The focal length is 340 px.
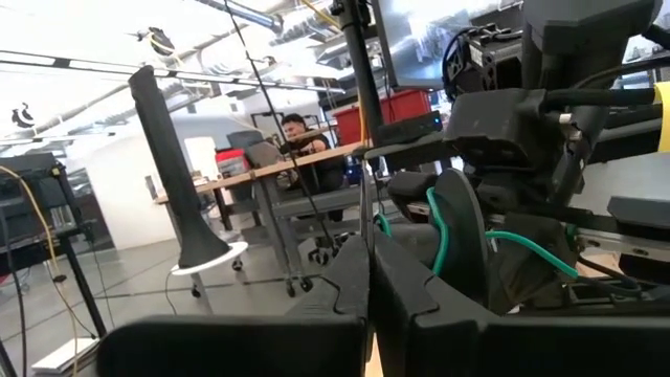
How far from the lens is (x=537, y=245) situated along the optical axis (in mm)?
188

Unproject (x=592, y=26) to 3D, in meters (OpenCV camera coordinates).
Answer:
(0.139, -0.090, 0.183)

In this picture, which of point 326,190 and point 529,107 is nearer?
point 529,107

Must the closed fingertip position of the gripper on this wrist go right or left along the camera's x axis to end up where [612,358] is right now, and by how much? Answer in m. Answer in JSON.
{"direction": "right", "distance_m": 0.019}

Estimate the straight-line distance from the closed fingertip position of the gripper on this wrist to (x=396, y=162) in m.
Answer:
0.75

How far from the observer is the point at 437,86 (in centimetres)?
85.3

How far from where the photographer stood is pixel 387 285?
75mm

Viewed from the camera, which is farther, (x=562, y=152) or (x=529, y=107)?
(x=562, y=152)

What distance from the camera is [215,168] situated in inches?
113.46

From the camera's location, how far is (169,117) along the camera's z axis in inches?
64.10

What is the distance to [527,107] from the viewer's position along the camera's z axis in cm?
17.9

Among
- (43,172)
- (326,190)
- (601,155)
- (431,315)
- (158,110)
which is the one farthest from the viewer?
(326,190)

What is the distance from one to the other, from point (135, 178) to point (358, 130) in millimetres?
4415

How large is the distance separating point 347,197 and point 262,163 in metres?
0.77

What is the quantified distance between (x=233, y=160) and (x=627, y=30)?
2.77 meters

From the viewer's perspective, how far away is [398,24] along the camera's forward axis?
2.453 ft

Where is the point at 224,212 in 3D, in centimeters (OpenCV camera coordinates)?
(-112.6, 20.2, 337.0)

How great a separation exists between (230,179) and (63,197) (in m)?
1.00

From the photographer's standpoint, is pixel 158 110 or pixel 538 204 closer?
pixel 538 204

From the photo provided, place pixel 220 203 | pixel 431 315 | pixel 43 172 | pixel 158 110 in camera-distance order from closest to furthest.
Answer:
pixel 431 315
pixel 158 110
pixel 43 172
pixel 220 203

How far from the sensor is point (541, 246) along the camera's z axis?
190 millimetres

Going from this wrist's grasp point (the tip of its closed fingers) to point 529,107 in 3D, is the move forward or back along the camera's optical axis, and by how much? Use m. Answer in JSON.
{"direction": "forward", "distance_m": 0.069}

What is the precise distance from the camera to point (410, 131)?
804 mm

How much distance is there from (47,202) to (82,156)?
3.54 meters

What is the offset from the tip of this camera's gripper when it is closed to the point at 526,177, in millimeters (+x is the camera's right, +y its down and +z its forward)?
(107, -28, 101)

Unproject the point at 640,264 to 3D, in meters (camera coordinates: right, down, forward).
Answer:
(0.170, 0.041, 0.188)

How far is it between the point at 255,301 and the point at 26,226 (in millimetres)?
1475
